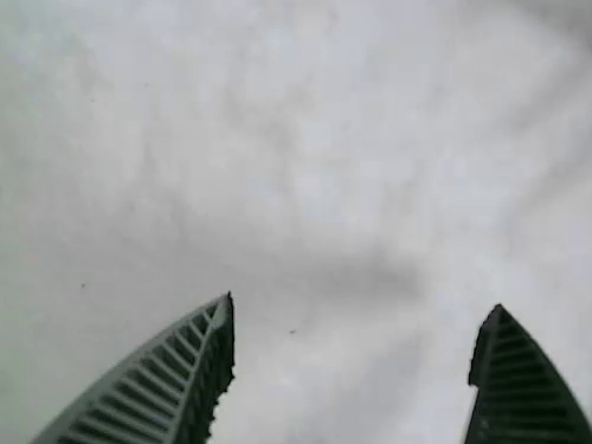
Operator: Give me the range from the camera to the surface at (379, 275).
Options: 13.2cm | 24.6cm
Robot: 13.2cm
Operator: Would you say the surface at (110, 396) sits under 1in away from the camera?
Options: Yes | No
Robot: No
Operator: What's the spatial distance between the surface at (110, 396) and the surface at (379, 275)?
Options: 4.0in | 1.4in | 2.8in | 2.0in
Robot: 2.8in
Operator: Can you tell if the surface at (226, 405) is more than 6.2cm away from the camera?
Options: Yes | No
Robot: Yes
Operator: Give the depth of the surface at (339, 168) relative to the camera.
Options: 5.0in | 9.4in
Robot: 5.0in
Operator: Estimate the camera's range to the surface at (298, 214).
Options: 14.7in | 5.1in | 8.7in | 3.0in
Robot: 5.1in
